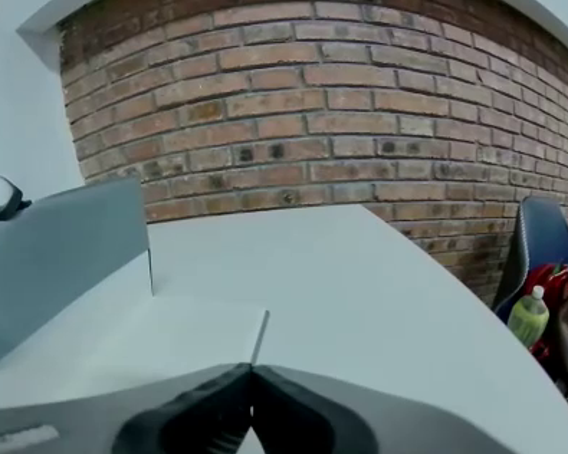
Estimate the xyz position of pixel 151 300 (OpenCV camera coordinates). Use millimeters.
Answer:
(-167, 92, 234)

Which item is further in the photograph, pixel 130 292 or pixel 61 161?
pixel 61 161

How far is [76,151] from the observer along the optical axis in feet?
1.578

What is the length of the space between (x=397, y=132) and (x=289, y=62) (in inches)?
12.74

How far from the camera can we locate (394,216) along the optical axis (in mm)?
631

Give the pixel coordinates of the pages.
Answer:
(130, 336)

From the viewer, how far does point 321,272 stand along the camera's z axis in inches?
11.55

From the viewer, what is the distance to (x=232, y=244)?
39.3 centimetres

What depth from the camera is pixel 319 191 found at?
1.946ft

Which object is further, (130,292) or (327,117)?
(327,117)

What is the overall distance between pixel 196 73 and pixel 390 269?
59.3cm

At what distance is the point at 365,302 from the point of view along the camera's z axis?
231 millimetres

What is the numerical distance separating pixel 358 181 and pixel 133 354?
0.608 meters

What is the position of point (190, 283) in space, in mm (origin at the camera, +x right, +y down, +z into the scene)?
(-128, 77, 274)

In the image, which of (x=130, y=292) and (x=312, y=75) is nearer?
(x=130, y=292)

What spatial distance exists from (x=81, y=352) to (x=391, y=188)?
0.729 m

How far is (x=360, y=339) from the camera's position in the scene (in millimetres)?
182

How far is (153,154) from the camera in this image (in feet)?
1.702
